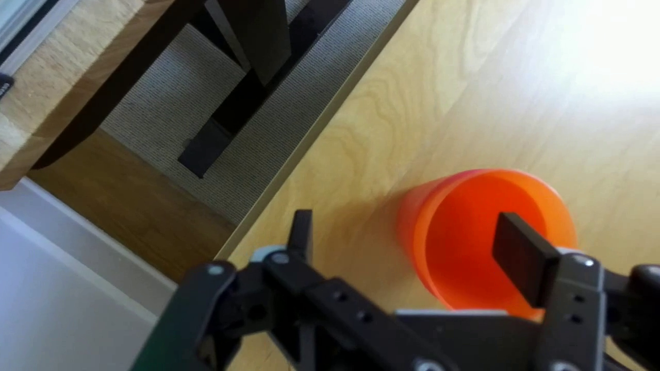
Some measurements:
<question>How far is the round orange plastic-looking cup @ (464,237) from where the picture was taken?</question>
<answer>Its depth is about 26.6 centimeters.</answer>
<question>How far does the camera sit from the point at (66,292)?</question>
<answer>I'd estimate 76.9 centimeters.</answer>
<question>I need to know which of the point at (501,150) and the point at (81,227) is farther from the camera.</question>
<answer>The more distant is the point at (81,227).</answer>
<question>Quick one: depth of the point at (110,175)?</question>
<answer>The depth is 102.2 centimeters.</answer>
